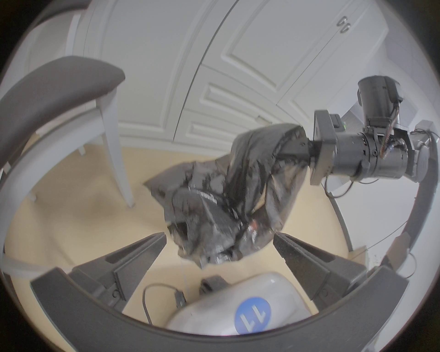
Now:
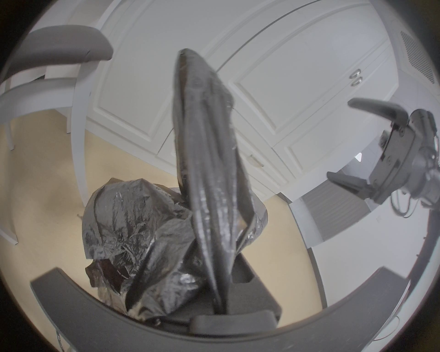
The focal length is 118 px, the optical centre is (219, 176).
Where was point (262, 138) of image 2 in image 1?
[265, 98]
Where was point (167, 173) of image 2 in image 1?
[188, 153]
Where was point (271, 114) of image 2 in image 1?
[269, 74]
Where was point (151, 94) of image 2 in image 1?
[152, 89]
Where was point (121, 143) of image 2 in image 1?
[137, 142]
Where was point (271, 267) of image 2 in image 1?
[296, 214]
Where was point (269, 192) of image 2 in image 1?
hidden
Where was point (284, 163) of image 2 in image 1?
[291, 116]
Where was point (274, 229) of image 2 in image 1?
hidden
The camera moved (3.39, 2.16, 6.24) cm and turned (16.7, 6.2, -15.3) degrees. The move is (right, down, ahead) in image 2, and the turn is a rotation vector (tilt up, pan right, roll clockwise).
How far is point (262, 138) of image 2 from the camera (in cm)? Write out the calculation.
Match in image 1: (265, 98)
Lens distortion: too large to triangulate
Depth by eye ≈ 49.4 cm
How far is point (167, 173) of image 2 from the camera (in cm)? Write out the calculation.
Match in image 1: (188, 153)
Lens distortion: small
Corrected for the turn = (188, 153) rotated by (-16.7, -6.2, 15.3) degrees = (178, 178)
Parallax in x = 178 − 167 = 11 px
Pixels from centre = 178 − 219 = -41 px
Depth = (focal length × move right − pixels from centre × move ahead) / parallax = (118 × 3.39 − (-41) × 6.24) / 11 = (400.02 − (-255.84)) / 11 = 655.86 / 11 = 59.6 cm
